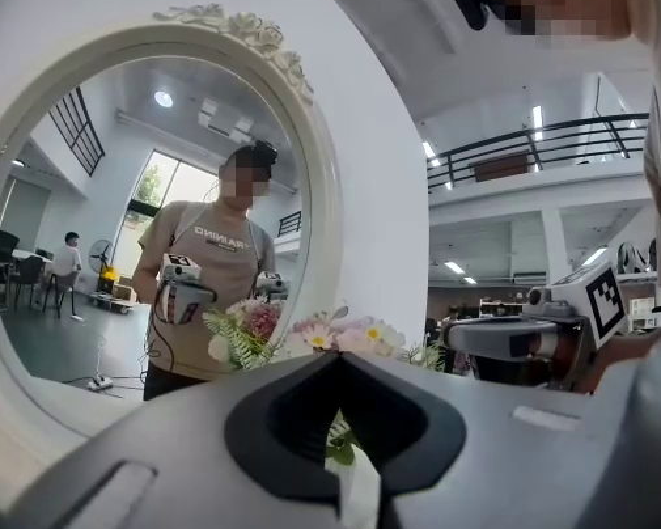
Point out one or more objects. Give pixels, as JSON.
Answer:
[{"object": "mirror", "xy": [138, 229]}]

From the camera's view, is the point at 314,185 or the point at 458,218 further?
the point at 458,218

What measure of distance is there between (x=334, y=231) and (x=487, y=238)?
3.655 m

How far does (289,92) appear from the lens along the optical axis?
0.263 metres

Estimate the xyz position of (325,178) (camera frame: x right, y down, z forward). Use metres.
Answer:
(-0.009, -0.138, 0.303)

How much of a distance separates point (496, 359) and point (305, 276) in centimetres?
26.1

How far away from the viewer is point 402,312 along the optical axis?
1.927 feet

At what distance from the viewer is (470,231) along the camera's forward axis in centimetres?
266.6

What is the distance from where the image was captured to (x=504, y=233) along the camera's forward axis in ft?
8.050

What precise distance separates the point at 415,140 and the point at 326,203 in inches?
33.53

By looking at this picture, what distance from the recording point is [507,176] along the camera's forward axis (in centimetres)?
199.5

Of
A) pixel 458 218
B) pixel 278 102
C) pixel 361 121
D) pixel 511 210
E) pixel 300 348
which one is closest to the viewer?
pixel 300 348

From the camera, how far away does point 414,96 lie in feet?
10.321

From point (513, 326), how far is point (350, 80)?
668 mm

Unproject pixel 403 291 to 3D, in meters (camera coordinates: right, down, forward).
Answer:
(0.231, 0.086, 0.598)

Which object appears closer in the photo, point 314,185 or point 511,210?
point 314,185

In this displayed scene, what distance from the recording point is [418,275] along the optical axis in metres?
0.707

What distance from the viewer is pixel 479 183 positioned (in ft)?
6.931
